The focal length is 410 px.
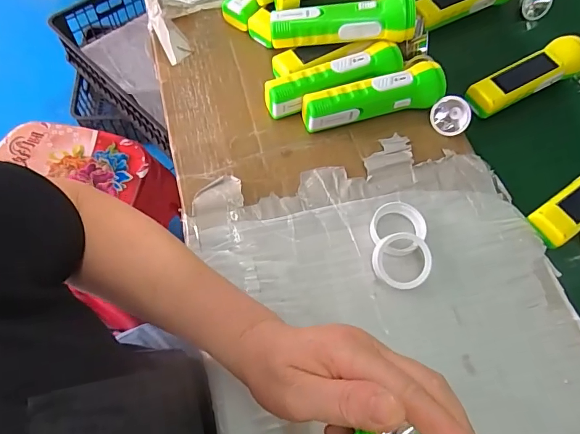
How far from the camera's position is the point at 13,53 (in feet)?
5.358

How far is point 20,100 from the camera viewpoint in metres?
1.728

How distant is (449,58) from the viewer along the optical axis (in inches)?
24.41

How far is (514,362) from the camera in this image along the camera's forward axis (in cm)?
35.7

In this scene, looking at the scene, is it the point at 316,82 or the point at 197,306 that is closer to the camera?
the point at 197,306

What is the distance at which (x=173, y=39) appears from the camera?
1.641 ft

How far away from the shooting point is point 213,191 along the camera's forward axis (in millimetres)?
422

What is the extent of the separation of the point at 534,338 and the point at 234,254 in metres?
0.280

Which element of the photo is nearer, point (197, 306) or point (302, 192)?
point (197, 306)

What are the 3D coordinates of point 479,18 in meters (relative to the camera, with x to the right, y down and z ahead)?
(0.262, -0.275, 0.569)

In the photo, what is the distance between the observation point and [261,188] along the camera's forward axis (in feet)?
1.412

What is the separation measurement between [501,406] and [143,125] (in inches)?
42.89

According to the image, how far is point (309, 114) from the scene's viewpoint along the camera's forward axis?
0.438 meters

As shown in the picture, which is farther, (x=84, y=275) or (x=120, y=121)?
(x=120, y=121)

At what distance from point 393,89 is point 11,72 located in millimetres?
1818

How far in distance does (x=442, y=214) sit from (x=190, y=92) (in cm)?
31.1

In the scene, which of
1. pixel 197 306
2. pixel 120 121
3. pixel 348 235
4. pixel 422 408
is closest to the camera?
pixel 422 408

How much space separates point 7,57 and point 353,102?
1.781 m

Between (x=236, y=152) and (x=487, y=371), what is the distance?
0.322 m

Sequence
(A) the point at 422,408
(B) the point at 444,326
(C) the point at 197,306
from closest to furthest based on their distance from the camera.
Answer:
1. (A) the point at 422,408
2. (C) the point at 197,306
3. (B) the point at 444,326

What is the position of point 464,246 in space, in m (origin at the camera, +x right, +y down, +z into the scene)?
(0.171, 0.029, 0.402)

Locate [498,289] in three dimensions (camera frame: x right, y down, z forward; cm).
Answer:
(19.5, 6.8, 38.4)

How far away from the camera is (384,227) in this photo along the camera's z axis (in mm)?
410
